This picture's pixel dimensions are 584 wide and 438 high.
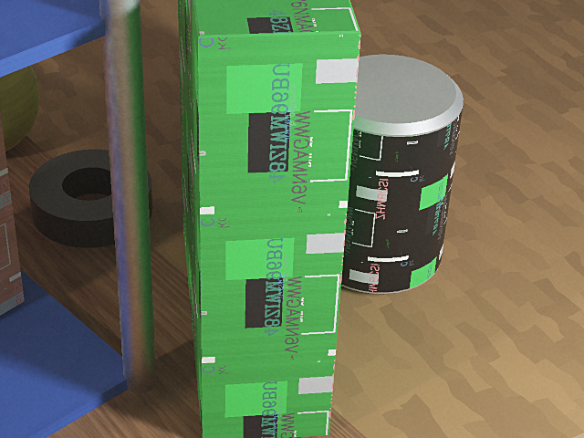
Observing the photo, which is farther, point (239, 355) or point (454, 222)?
point (454, 222)

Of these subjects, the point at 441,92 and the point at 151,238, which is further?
the point at 151,238

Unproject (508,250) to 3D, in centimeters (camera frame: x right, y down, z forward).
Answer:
(12.3, 1.8, 70.9)

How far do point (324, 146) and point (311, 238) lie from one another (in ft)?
0.151

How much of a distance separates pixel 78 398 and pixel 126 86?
6.72 inches

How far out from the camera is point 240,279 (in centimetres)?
52.6

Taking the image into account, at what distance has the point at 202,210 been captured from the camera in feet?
1.644

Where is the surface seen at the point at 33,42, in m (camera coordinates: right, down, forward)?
(-0.097, -0.067, 0.472)

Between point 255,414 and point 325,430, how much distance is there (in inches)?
1.42

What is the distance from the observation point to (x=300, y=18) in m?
0.466

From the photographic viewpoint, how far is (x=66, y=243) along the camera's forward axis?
0.697 meters

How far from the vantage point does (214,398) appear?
56.8cm

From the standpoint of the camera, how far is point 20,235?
703 mm

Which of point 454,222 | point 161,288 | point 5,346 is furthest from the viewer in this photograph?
point 454,222

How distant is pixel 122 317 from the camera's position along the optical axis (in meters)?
0.583

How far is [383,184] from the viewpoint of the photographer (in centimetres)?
62.5

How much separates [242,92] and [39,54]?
0.078 m
